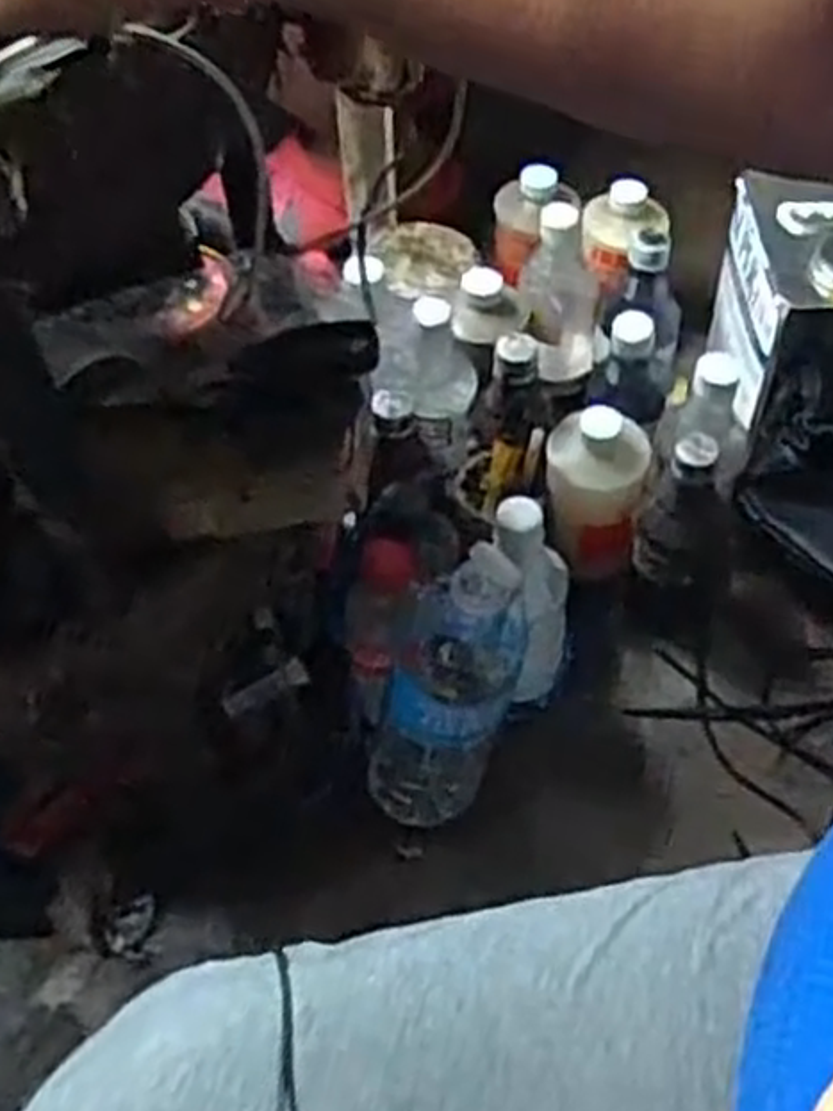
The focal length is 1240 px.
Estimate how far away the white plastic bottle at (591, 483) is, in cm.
93.1
